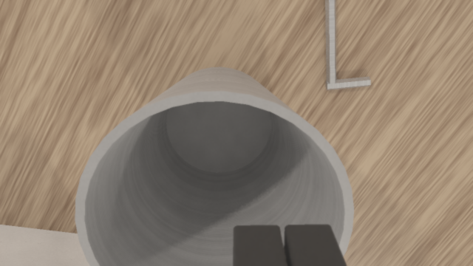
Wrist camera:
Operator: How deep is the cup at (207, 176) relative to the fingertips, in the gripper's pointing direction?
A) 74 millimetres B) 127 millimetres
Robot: B
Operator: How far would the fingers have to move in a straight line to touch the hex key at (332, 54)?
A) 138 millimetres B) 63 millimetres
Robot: A
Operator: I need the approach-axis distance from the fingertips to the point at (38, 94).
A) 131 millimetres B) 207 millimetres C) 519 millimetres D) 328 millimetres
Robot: A
